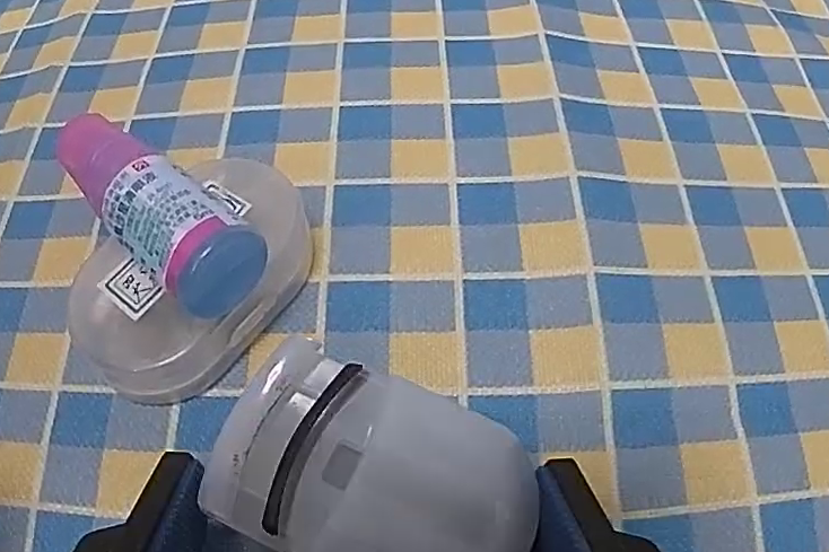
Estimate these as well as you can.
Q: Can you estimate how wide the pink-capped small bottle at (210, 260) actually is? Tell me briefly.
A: The pink-capped small bottle at (210, 260): about 19 millimetres.
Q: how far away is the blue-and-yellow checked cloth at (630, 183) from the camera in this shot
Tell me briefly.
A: About 167 millimetres from the camera.
